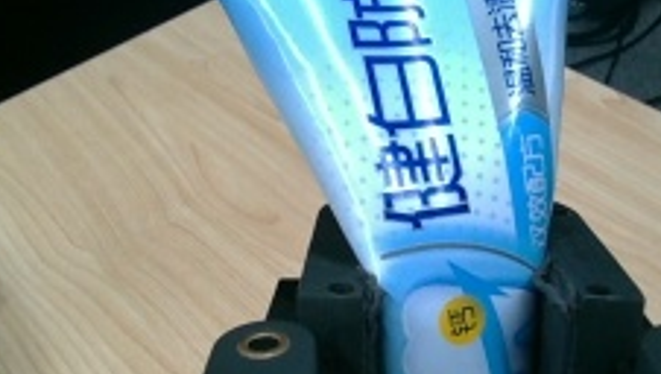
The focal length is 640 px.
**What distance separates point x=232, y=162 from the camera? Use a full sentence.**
The depth of point x=232, y=162 is 42.0 centimeters.

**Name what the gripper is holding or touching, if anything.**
A blue and white toothpaste tube

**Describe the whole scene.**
A shiny blue and white tube with dark blue Chinese characters sits between the black jaws of a gripper. Behind it is a light wood-grain tabletop, with dark areas beyond its edges and some black cables at the upper right.

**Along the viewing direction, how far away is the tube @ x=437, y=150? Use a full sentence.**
Measured from the camera, the tube @ x=437, y=150 is 8.4 centimeters away.

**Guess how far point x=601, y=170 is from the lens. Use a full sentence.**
Along the camera's viewing axis, point x=601, y=170 is 37.3 centimeters out.

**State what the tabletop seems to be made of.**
It seems to be made of light-coloured wood or a wood-look laminate.

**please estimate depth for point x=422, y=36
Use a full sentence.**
The depth of point x=422, y=36 is 8.5 centimeters.

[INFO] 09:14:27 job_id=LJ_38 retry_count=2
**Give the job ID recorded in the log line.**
LJ_38

